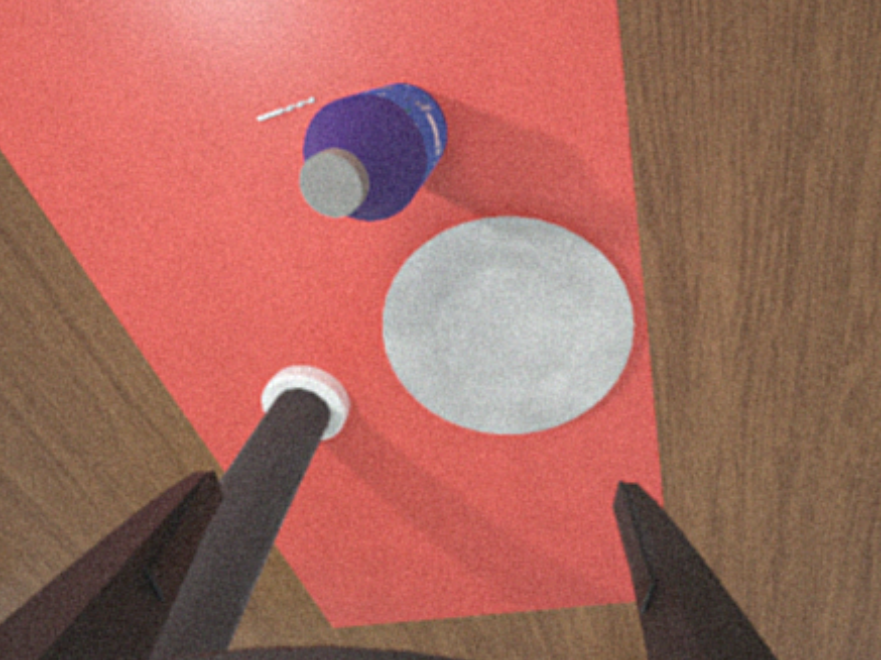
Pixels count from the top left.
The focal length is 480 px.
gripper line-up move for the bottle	Left 4.2 centimetres; up 3.8 centimetres
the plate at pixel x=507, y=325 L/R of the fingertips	Right
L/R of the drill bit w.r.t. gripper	Left
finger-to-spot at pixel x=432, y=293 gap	35.6 centimetres
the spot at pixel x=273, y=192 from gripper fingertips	39.1 centimetres
